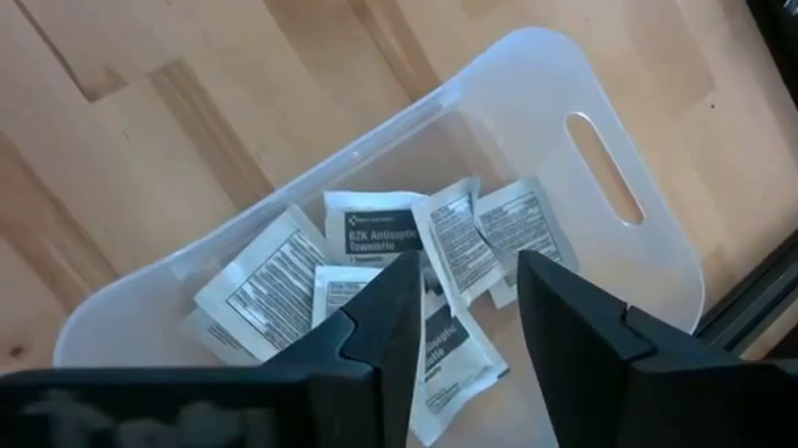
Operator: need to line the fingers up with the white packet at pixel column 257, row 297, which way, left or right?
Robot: left
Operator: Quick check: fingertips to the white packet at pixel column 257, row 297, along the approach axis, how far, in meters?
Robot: 0.064 meters
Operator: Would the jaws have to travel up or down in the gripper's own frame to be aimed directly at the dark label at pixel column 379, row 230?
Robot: down
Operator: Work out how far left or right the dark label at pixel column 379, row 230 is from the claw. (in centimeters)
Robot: left by 3.8 centimeters
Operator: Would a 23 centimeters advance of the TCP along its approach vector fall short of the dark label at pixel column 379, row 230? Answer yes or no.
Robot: no
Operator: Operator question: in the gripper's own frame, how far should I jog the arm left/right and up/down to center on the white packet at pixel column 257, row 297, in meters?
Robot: left by 0.086 meters / down by 0.048 meters
